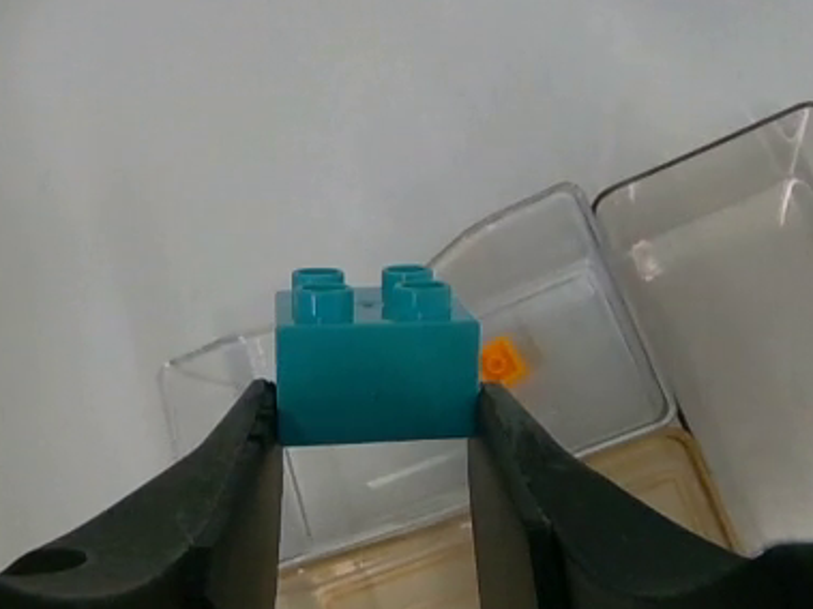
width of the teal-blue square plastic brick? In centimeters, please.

~3.1 centimetres.

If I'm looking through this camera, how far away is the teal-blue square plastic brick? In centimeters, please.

~13.0 centimetres.

